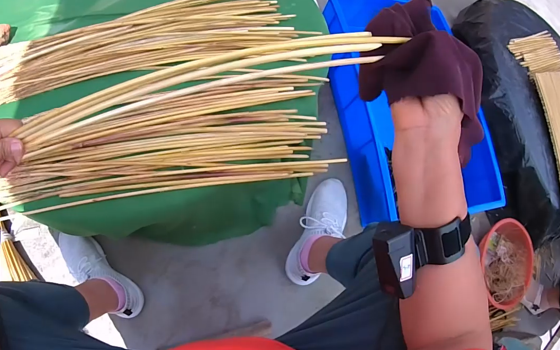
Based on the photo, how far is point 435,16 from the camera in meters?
0.860

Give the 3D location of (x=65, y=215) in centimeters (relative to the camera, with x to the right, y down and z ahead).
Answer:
(-37.8, 5.9, 48.2)

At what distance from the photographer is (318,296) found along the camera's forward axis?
737mm

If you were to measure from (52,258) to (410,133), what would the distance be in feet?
2.569

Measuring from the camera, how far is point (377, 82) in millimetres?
300

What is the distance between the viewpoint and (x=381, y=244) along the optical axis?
24.7 centimetres

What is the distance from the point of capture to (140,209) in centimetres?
52.1

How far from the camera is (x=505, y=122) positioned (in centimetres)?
77.4

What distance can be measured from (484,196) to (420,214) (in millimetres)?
676

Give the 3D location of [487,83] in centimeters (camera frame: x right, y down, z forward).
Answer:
(60.8, -29.1, 79.3)

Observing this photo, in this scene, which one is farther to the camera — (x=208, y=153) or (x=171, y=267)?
(x=171, y=267)

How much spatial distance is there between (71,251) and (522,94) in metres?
1.279

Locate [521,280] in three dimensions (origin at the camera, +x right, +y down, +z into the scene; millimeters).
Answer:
(789, 293, 793)

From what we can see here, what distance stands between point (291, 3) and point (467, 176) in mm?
647

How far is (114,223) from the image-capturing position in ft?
1.709

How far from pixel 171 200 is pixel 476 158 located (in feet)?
2.619

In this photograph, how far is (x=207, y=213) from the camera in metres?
0.619

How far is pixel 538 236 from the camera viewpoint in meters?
0.857

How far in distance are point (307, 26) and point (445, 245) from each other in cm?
57.3
